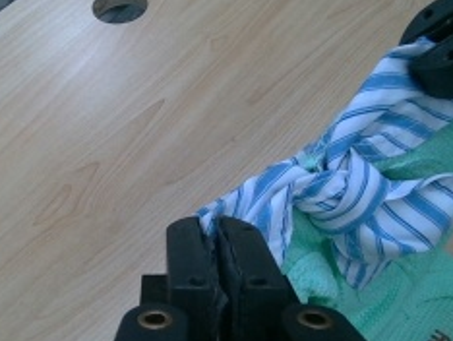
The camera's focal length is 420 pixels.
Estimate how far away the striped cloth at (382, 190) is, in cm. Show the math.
Actual size ≈ 4.3 cm
Endpoints: (330, 127), (429, 246)
Apparent size = √((429 - 330)² + (246 - 127)²) = 155 px
Distance from the camera = focal length × actual size / apparent size = 420 × 4.3 / 155 = 11.7 cm
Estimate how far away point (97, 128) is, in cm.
30.5
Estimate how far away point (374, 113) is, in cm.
11.8
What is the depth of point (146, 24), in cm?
35.1
